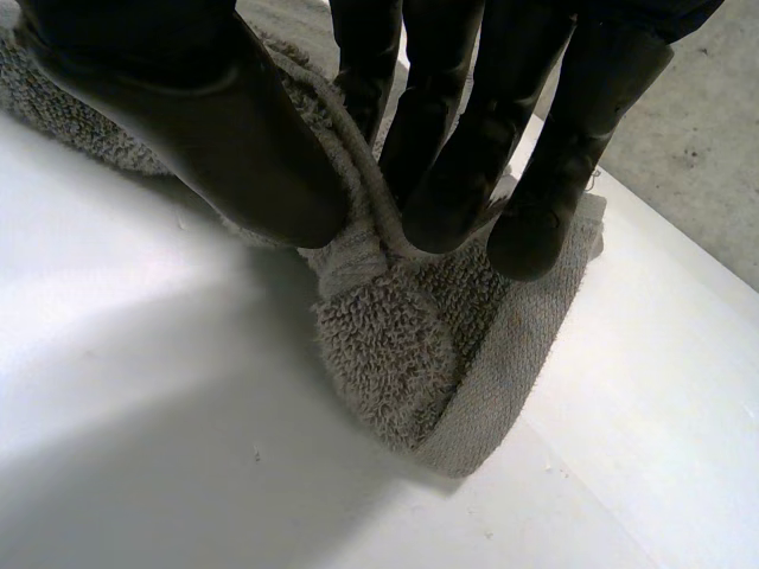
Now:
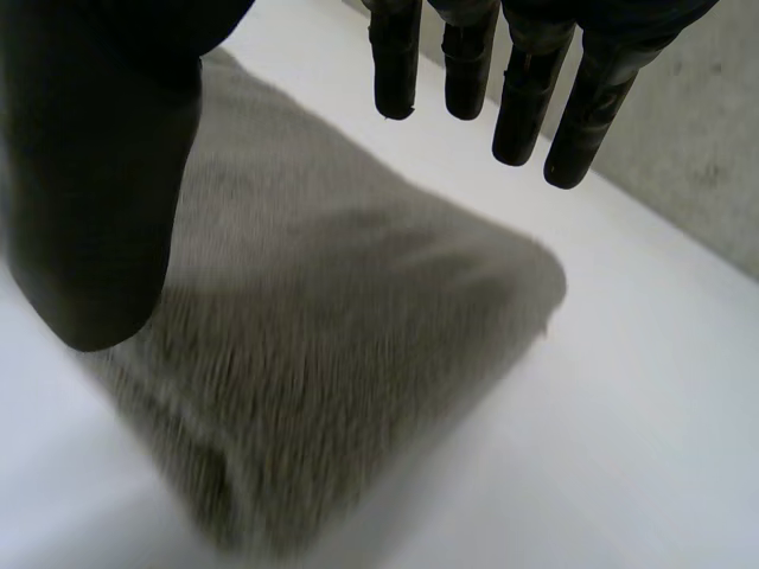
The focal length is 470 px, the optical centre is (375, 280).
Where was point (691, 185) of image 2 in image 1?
[669, 166]
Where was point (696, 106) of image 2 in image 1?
[680, 87]
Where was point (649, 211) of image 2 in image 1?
[627, 190]
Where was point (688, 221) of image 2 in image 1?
[664, 202]
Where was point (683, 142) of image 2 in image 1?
[665, 124]
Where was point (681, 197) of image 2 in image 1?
[658, 178]
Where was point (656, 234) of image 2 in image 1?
[632, 211]
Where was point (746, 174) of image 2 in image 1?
[722, 158]
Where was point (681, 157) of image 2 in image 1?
[661, 138]
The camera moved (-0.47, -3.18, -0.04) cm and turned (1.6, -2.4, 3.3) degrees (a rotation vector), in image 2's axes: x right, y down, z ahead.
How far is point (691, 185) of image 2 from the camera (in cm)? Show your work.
Match in image 1: (669, 166)
Lens distortion: small
Corrected for the turn = (669, 166) rotated by (-1.6, 2.4, -3.3) degrees = (688, 159)
Disparity in y = 159 - 185 = -26 px
Pixels from centre = 159 - 280 = -121 px
Depth = (focal length * move down - pixels from centre * move ahead) / disparity = (470 * (-3.18) - (-121) * (-0.04)) / (-26) = (-1494.6 - 4.84) / (-26) = -1499.44 / (-26) = 57.7 cm
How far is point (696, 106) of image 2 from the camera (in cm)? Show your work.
Match in image 1: (680, 87)
Lens distortion: small
Corrected for the turn = (680, 87) rotated by (-1.6, 2.4, -3.3) degrees = (693, 79)
Disparity in y = 79 - 106 = -27 px
Pixels from centre = 79 - 280 = -201 px
Depth = (focal length * move down - pixels from centre * move ahead) / disparity = (470 * (-3.18) - (-201) * (-0.04)) / (-27) = (-1494.6 - 8.04) / (-27) = -1502.64 / (-27) = 55.7 cm
